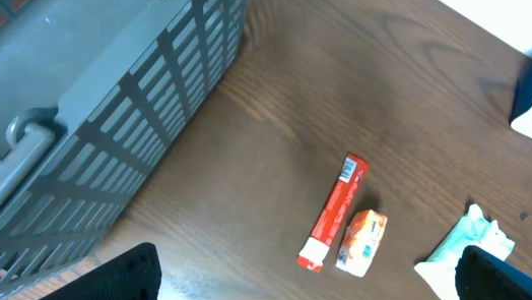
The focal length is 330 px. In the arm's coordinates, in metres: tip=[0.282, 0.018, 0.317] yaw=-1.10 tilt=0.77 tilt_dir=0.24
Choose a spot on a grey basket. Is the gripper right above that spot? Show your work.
Grey basket: at (61, 186)
Where the gripper would land: (252, 247)
Gap right in the image ≈ -0.132 m
Gap up in the image ≈ 0.038 m
Image right, in the arm's axes = (cos(yaw), sin(yaw)) = (cos(-1.10), sin(-1.10)) = (0.454, -0.891)
Image up, in the arm's axes = (-sin(yaw), cos(yaw)) = (0.891, 0.454)
Move = gap right · image right + gap up · image up = -0.132 · (0.454, -0.891) + 0.038 · (0.891, 0.454) = (-0.026, 0.135) m
Goal = tip + move = (0.282, 0.018) + (-0.026, 0.135) = (0.256, 0.153) m
Length of the move = √((-0.026)² + 0.135²) = 0.137 m
Lined up (within 0.02 m)? 0.137 ≥ 0.02, so no
